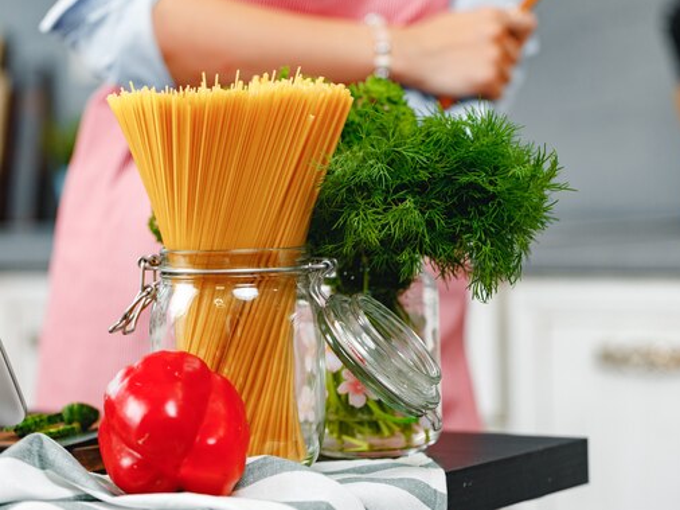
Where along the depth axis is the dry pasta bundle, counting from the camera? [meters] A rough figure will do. 1.3
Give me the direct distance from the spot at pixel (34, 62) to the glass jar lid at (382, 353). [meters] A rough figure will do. 2.9
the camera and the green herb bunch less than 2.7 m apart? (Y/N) Y
